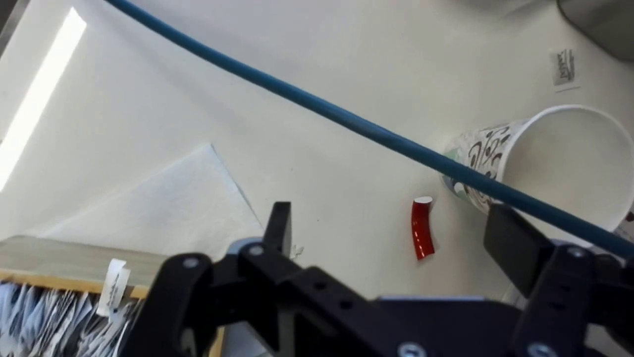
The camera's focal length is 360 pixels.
**Calculate the distance from the red fragment @ (422, 229) to the spot at (183, 298). Answer in cm. Digits only.**
26.1

**Please determine whether the spot at (183, 298) is closer to the camera than the red fragment @ (422, 229).**
yes

**How do the spot at (357, 52) and the spot at (189, 255) compare, which is closer to the camera?**
spot at (189, 255)

**Give an estimate of the distance between the spot at (180, 289) and the spot at (189, 255). Answer in cm. Digits only.**
1.5

